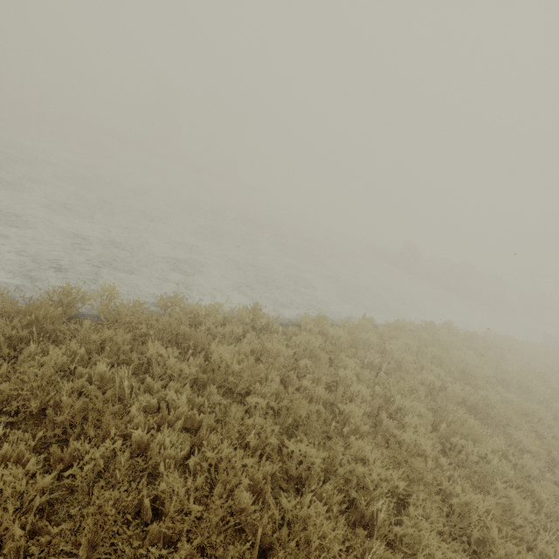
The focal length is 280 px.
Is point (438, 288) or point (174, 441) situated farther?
point (438, 288)

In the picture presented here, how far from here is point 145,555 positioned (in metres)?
2.52

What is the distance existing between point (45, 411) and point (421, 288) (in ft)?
80.6

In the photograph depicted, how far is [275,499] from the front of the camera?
3.38 meters

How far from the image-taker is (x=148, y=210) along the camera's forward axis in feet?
45.4

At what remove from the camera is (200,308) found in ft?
19.8

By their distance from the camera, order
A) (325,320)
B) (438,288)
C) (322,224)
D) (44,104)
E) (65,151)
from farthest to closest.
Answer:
1. (44,104)
2. (322,224)
3. (438,288)
4. (65,151)
5. (325,320)

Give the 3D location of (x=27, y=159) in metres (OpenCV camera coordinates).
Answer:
(-12.86, -6.13, 14.27)

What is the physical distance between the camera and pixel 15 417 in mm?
2982

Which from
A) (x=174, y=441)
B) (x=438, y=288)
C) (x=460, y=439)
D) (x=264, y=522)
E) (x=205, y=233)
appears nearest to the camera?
(x=264, y=522)

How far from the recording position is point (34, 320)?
393cm

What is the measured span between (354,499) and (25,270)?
743 cm

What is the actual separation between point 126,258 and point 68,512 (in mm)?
6701

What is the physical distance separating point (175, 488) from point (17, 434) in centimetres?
182

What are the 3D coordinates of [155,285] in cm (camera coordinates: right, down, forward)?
(-327, 15, 740)

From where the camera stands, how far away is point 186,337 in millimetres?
5398

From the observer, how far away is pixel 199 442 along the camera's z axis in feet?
11.5

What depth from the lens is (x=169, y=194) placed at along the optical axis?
65.6 ft

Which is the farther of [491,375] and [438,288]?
[438,288]

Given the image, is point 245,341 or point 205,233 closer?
point 245,341
